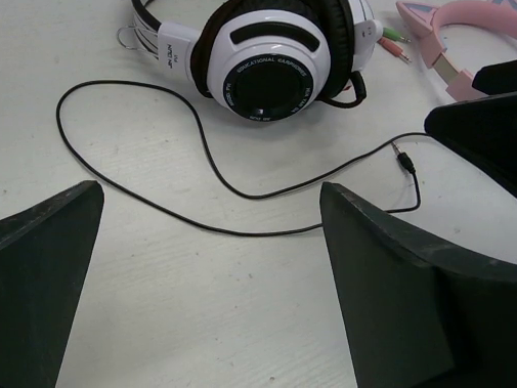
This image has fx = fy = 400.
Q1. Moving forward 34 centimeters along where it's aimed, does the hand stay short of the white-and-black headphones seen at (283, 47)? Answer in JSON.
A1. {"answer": false}

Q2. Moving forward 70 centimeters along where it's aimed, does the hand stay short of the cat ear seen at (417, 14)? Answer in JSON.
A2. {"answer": false}

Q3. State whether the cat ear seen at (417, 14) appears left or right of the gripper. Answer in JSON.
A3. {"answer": "right"}

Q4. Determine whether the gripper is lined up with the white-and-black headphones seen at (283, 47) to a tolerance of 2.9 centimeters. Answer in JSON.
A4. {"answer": false}

